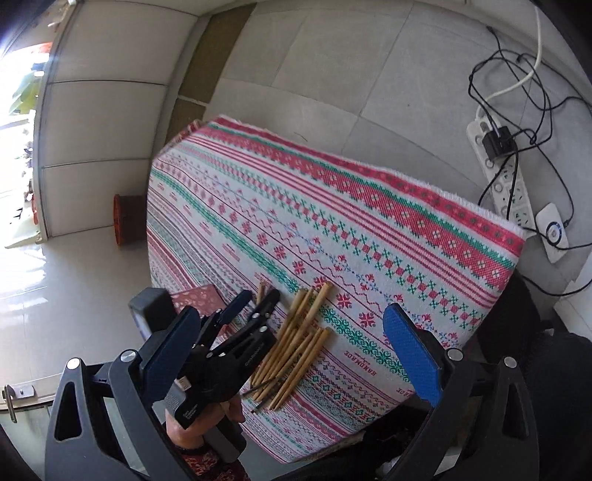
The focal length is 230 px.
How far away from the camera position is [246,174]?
0.250 meters

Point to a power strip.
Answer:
(507, 178)

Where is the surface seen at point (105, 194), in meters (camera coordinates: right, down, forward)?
(-0.952, -0.259, 0.850)

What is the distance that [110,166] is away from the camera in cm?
79.7

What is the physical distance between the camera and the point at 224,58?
1.991ft

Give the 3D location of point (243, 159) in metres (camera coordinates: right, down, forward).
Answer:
(-0.057, -0.100, 0.250)

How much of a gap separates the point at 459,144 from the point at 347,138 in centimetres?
22.4

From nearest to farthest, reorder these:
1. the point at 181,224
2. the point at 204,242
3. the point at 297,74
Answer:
the point at 204,242
the point at 181,224
the point at 297,74

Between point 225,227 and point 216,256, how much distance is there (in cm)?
5.5

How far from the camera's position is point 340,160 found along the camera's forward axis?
0.208 m

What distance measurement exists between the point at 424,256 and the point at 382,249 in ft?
0.113

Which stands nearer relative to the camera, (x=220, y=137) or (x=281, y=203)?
(x=281, y=203)

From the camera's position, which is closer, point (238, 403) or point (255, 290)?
point (238, 403)

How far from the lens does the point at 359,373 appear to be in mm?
199

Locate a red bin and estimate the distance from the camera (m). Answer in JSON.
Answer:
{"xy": [125, 218], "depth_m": 0.796}

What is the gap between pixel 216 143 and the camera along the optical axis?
283 mm

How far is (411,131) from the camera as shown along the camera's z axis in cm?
33.3

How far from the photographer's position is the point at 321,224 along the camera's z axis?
0.198 meters

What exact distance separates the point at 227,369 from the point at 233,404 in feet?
0.243
